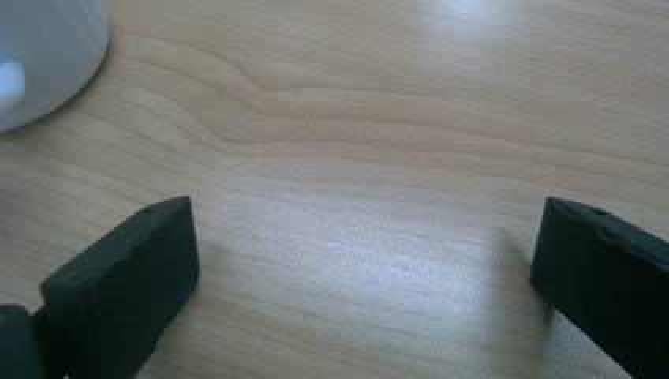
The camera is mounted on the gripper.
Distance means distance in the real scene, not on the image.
Between pixel column 395, row 103 and pixel column 499, row 43, what's the distance? -> 5.3 centimetres.
Say the depth of pixel column 71, row 207. -> 10.6 centimetres.
distance from pixel column 93, row 220 to pixel column 71, row 207? -> 0.9 centimetres.
Compare the depth of pixel column 499, row 43 and pixel column 227, row 303. Which is farther? -> Pixel column 499, row 43.
Compute the depth of pixel column 395, row 103 in camera coordinates. -> 12.3 centimetres.
What depth does the camera see pixel column 186, row 43 at? -> 13.7 centimetres.
